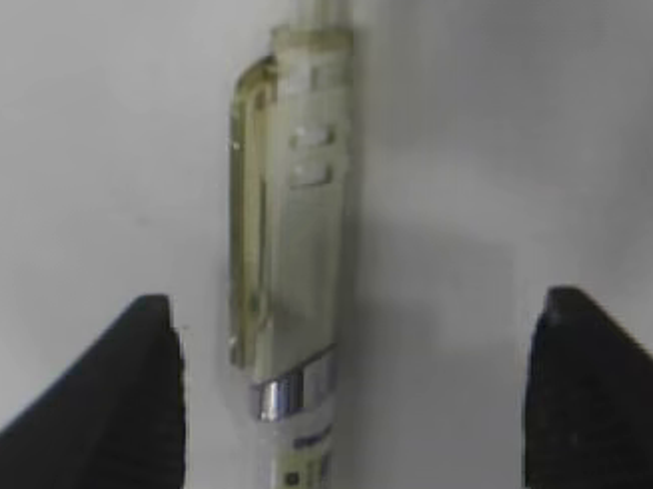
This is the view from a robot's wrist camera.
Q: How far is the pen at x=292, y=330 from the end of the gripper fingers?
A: Around 0.5 in to the pen at x=292, y=330.
